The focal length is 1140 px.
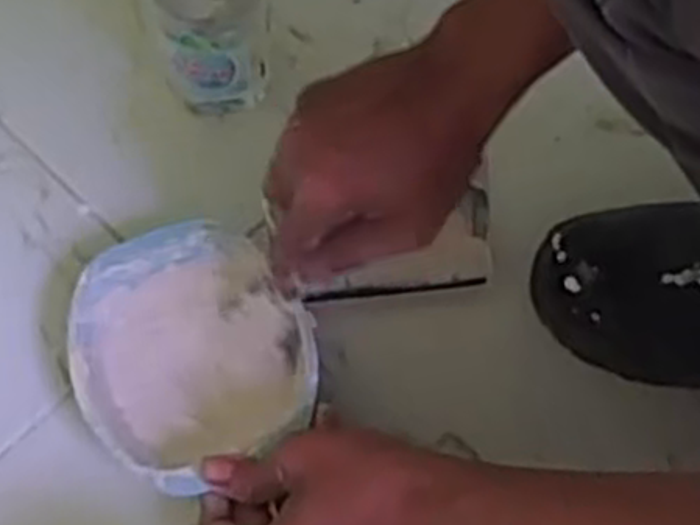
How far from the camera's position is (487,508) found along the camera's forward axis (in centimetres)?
48.3

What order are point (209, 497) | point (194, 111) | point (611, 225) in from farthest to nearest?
point (194, 111) > point (611, 225) > point (209, 497)

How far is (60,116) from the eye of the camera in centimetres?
71.6

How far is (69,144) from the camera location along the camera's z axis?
71.0cm

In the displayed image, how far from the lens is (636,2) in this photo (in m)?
0.32

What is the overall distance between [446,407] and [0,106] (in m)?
0.33

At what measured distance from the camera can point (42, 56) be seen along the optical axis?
2.401ft

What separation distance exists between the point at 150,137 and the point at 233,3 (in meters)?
0.13

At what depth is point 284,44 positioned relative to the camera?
2.464ft

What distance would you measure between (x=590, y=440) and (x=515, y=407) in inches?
1.81

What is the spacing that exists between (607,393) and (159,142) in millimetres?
313

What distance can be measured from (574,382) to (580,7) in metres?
0.37

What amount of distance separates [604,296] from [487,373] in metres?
0.09

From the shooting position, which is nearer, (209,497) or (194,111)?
(209,497)

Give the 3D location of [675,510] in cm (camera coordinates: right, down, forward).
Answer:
(12.2, 9.3, 43.7)

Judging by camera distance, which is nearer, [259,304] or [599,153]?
[259,304]

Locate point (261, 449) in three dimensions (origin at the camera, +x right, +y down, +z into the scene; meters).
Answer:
(-0.045, 0.095, 0.589)

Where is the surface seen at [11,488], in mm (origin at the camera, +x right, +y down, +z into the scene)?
(-181, 120, 621)

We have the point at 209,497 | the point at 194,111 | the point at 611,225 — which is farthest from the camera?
the point at 194,111

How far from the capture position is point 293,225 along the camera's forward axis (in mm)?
559

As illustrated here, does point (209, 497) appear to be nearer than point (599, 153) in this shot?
Yes

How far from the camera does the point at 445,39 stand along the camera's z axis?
0.52m

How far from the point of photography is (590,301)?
2.043ft
